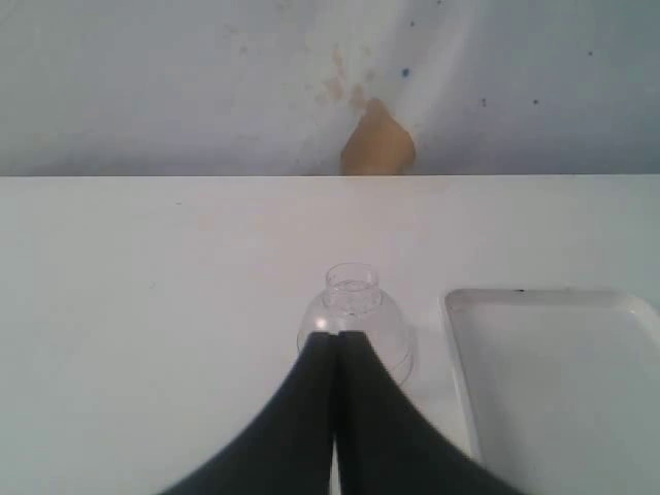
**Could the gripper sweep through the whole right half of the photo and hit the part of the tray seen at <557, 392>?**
yes

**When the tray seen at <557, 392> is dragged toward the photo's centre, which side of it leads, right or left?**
left

